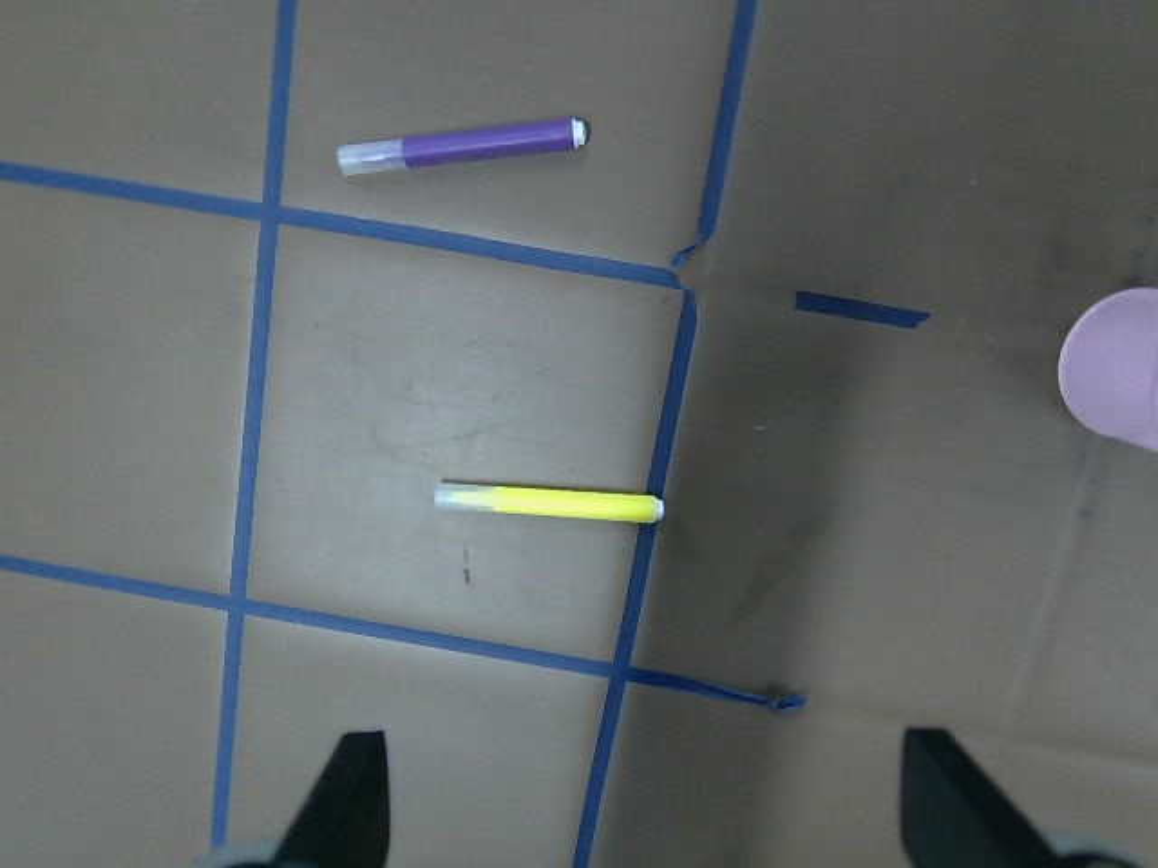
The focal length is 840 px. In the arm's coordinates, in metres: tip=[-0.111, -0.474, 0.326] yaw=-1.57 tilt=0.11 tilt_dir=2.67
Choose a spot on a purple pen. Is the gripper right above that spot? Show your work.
Purple pen: pixel (565, 134)
Going straight down, the gripper lands at: (633, 422)
Error right in the picture ≈ -0.035 m
Error up in the picture ≈ 0.156 m
Picture right, in the arm's axes = (cos(yaw), sin(yaw)) = (cos(-1.57), sin(-1.57)) = (0.001, -1.000)
Picture up, in the arm's axes = (-sin(yaw), cos(yaw)) = (1.000, 0.001)
Move = error right * picture right + error up * picture up = -0.035 * (0.001, -1.000) + 0.156 * (1.000, 0.001) = (0.156, 0.035) m
Goal = tip + move = (-0.111, -0.474) + (0.156, 0.035) = (0.045, -0.439) m
Distance to move = sqrt(0.156^2 + 0.035^2) = 0.160 m
Lined up (within 0.02 m)? 0.160 >= 0.02, so no
